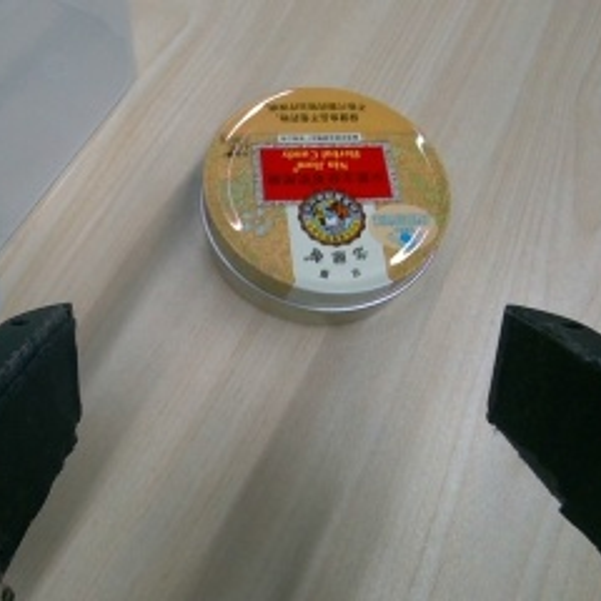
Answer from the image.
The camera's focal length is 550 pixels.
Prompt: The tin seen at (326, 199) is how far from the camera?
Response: approximately 0.150 m

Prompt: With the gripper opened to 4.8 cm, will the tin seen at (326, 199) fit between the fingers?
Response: no

